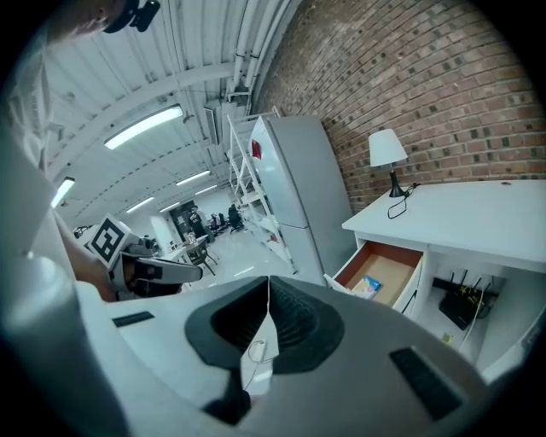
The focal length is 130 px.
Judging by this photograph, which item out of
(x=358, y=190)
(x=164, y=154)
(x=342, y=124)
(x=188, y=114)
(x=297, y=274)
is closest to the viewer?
(x=342, y=124)

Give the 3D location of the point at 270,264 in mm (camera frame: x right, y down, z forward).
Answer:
(-18, 821, 2049)

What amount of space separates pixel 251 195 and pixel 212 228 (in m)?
2.771

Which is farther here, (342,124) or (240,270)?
(240,270)

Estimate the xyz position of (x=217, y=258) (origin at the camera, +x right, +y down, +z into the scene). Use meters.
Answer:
(-1.400, 1.128, 3.092)

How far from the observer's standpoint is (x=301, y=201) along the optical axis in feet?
2.898

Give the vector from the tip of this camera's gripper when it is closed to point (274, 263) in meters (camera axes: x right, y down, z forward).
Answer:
(0.059, 0.742, 1.913)

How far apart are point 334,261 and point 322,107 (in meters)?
1.367

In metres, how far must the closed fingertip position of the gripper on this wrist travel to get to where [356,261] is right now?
0.635

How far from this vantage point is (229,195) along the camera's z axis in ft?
14.837

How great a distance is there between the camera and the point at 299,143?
86.9 cm

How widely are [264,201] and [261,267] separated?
123.9 cm

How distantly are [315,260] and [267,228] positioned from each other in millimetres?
959

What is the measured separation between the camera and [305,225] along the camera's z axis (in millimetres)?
901

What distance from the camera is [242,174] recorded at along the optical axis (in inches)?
73.48

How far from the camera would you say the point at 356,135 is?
778mm

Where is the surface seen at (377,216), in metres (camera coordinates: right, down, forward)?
(0.469, 0.007, 0.471)

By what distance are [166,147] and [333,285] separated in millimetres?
3610

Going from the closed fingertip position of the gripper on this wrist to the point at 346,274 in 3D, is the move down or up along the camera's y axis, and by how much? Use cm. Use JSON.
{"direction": "down", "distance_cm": 23.5}

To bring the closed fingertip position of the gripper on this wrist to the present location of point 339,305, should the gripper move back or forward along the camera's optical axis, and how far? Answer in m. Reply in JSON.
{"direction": "back", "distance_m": 0.054}

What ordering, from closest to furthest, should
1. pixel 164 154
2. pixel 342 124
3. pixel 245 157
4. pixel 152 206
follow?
pixel 342 124 < pixel 245 157 < pixel 164 154 < pixel 152 206

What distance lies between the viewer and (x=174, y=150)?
2.483 m

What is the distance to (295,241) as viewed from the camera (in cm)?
113.9

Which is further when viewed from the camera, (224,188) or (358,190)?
(224,188)

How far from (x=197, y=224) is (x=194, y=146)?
2556mm

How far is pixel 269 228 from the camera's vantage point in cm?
174.0
